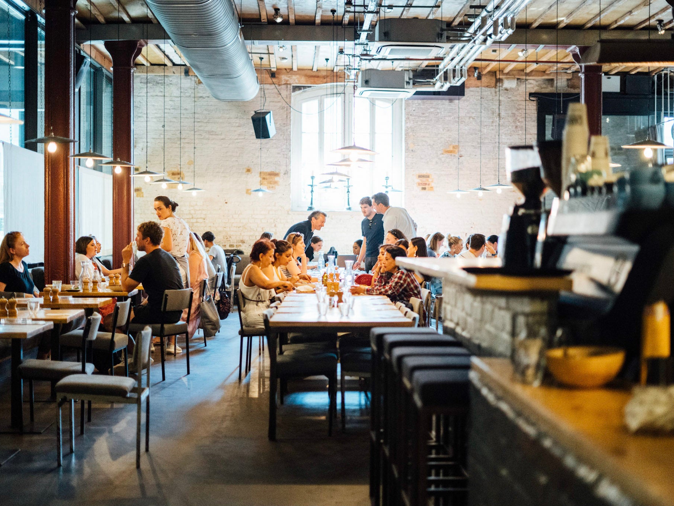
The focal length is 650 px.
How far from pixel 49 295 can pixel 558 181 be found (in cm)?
475

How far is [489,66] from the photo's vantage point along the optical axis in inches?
501

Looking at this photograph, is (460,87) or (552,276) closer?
(552,276)

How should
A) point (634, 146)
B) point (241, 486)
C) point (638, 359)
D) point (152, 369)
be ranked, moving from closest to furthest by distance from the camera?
point (638, 359)
point (241, 486)
point (152, 369)
point (634, 146)

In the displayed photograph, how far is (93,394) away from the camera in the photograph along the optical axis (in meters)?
3.68

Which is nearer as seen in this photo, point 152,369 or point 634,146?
point 152,369

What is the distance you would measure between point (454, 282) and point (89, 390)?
2.16 metres

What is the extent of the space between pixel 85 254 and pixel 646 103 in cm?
1088

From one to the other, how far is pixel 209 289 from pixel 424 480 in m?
6.14

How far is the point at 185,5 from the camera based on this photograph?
6.07 meters

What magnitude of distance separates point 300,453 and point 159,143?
33.9ft

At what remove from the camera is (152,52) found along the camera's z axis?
12.2 m

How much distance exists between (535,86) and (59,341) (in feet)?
36.2

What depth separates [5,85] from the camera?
7.81 m

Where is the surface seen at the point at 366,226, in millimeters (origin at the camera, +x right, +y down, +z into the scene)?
(389, -351, 8533)

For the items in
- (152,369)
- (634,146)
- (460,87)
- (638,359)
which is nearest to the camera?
(638,359)

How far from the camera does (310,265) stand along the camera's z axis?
954 cm

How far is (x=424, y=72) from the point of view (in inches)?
424

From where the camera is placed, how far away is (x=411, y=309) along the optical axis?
193 inches

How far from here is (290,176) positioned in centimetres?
1321

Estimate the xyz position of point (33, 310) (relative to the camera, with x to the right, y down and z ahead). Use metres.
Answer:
(-2.13, 0.40, 4.59)

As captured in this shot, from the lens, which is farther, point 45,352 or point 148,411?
point 45,352

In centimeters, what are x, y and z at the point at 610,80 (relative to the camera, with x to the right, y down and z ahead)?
(538, -339, 1266)
